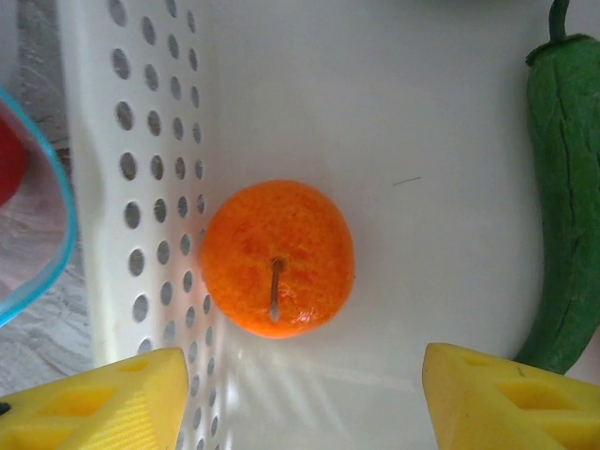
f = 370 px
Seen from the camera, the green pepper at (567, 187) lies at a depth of 13 cm.
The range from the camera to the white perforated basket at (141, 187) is 11 cm.
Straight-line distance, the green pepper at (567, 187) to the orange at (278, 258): 11 cm.
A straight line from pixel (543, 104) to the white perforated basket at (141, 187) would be 14 cm long.
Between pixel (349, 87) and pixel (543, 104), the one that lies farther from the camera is pixel (349, 87).
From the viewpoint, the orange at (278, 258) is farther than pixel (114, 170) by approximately 3 cm.
